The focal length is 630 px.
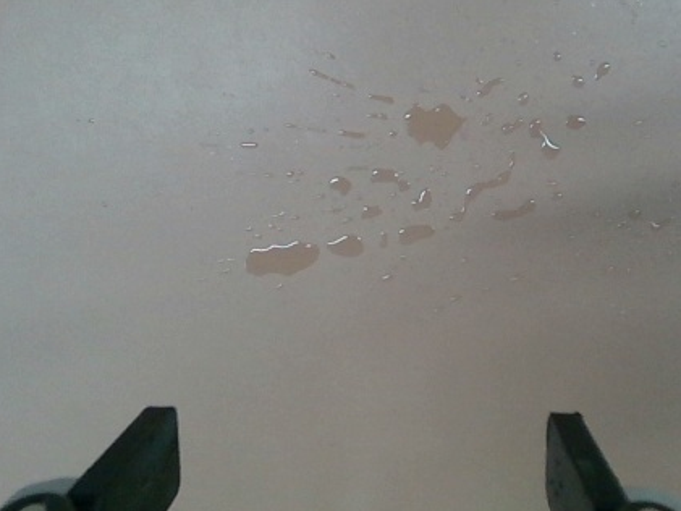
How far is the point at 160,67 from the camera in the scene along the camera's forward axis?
0.593 meters

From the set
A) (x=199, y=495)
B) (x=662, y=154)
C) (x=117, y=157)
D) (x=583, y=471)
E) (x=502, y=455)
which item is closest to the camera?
(x=583, y=471)

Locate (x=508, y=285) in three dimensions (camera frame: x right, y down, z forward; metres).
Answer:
(0.169, 0.030, 0.618)

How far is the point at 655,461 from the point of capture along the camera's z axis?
2.146 feet

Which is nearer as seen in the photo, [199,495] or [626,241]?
[626,241]

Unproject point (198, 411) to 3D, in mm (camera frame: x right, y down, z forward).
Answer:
(-148, 163, 690)

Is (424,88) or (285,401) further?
(285,401)

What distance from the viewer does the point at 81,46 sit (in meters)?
0.595

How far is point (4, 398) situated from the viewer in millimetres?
706

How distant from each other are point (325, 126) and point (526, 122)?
0.190 meters

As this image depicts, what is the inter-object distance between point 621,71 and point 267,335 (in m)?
0.432

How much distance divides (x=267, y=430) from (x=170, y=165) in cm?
29.4

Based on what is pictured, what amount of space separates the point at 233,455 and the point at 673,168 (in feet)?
1.770

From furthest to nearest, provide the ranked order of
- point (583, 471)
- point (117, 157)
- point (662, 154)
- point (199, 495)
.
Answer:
1. point (199, 495)
2. point (117, 157)
3. point (662, 154)
4. point (583, 471)

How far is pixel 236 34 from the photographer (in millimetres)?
578

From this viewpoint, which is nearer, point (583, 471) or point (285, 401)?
point (583, 471)

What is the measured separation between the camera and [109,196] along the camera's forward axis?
0.633 meters

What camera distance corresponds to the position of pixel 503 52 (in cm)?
55.7

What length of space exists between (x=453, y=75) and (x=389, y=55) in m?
0.063

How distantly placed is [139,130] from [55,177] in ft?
0.320

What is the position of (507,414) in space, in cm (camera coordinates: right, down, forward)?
(17.5, 16.7, 65.6)

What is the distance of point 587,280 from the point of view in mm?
609

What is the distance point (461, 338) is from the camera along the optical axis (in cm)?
63.9
